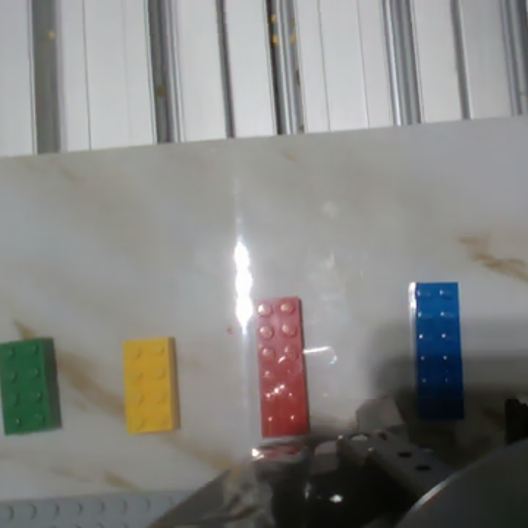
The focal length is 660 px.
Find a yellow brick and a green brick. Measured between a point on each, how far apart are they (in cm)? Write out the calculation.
Yellow brick: pixel (150, 376), depth: about 23.3 cm
Green brick: pixel (24, 357), depth: about 23.3 cm
Offset in the image plane: about 4.4 cm
Depth offset = 23.3 - 23.3 = 0.0 cm
Straight-line distance = sqrt(offset in the image plane^2 + depth offset^2) = sqrt(4.4^2 + 0.0^2) = 4.4 cm
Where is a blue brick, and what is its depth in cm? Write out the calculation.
Position in the image: (437, 335)
Edge pixels: (434, 284), (441, 420)
Size in the image = sqrt((441 - 434)^2 + (420 - 284)^2) = 136 px
True size: about 4.8 cm
Depth = focal length * true size / size in the image = 660 * 4.8 / 136 = 23.3 cm
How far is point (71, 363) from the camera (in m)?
0.241
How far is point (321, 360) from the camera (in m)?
0.243
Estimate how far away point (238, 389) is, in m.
0.241
